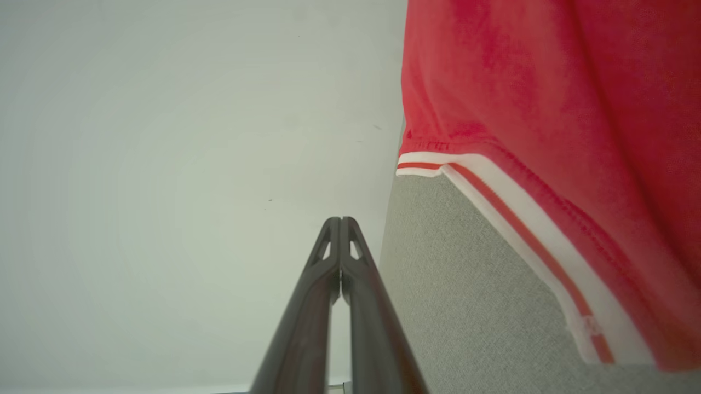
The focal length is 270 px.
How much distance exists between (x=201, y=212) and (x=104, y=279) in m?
0.369

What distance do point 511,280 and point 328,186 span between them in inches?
19.78

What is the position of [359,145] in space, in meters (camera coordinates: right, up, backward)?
(0.023, 0.109, -0.589)

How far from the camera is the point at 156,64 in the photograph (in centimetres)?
47.4

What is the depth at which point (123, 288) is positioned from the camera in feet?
2.421

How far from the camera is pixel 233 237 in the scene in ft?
2.280

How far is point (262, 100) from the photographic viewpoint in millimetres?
527

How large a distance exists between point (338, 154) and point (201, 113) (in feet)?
0.943

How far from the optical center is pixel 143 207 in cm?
61.9

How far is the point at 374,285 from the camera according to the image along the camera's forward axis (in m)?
0.070

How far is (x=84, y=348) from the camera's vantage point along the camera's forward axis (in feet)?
2.377

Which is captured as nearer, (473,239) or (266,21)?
(473,239)

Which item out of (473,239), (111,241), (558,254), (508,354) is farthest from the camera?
(111,241)

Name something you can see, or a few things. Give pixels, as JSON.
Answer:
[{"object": "garment", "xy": [547, 98]}]

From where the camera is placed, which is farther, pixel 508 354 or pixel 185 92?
pixel 185 92

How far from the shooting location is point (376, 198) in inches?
26.19

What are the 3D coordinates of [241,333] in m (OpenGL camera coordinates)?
(-0.354, -0.455, -0.873)

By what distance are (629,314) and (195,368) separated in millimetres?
1184
